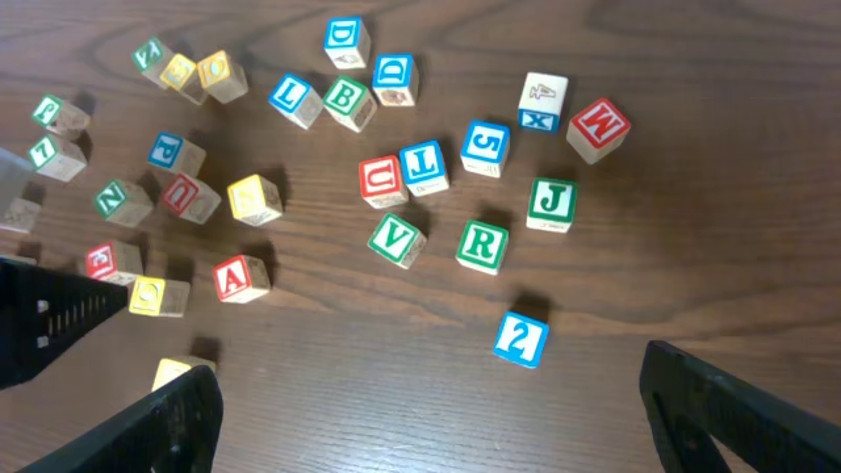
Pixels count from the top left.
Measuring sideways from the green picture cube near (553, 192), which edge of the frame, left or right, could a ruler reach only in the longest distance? left
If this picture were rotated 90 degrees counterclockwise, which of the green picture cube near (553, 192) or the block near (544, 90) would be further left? the block
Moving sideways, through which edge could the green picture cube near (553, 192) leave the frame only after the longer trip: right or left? left
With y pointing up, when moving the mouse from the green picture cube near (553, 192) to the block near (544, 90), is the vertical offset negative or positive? positive
